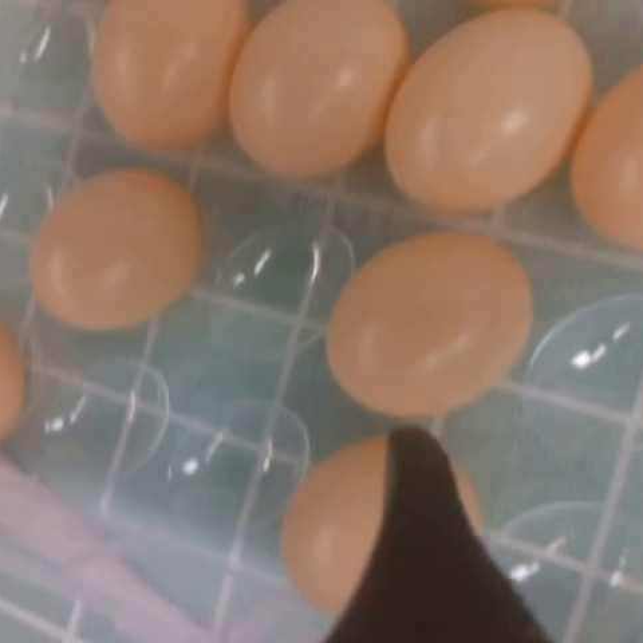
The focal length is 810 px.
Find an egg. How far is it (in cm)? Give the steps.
Pixel: (336, 536)
Opposite edges: (302, 597), (368, 439)
Apparent size = √((368 − 302)² + (597 − 439)²) = 171 px
Physical size ≈ 4.3 cm
Depth = focal length × physical size / apparent size = 810 × 4.3 / 171 = 20.4 cm
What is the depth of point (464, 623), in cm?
6.5
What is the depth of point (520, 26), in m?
0.196
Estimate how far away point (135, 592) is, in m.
0.262
